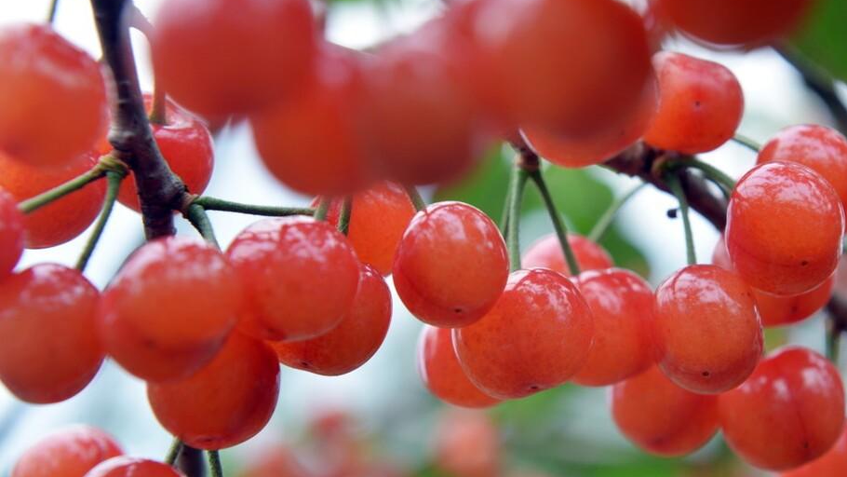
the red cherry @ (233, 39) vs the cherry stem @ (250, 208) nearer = red cherry
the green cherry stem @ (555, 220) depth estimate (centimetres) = 18.6
